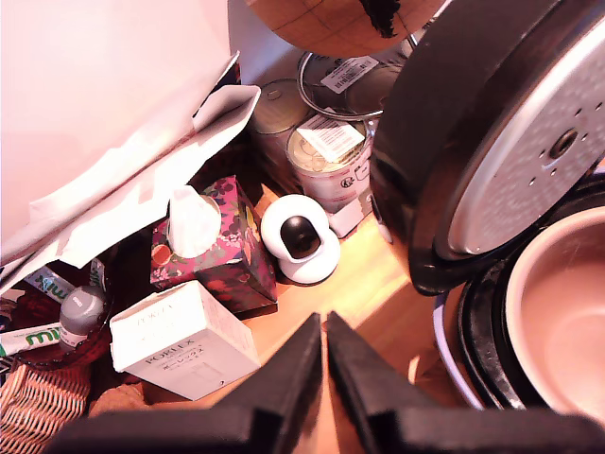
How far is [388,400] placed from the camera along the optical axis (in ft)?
0.264

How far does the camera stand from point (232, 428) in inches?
2.16

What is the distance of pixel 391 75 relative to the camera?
1.818 feet

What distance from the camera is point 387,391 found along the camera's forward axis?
8.4 cm

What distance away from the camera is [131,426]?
56 mm

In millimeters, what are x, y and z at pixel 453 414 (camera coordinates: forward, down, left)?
(56, 25, -19)

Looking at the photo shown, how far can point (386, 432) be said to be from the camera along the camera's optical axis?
0.062 m

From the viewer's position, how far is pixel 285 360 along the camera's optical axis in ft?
0.324

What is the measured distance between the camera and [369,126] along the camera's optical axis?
52.4 centimetres

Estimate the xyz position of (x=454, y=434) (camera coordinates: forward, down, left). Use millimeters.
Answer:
(53, 26, -18)

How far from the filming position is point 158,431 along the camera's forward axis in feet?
0.181
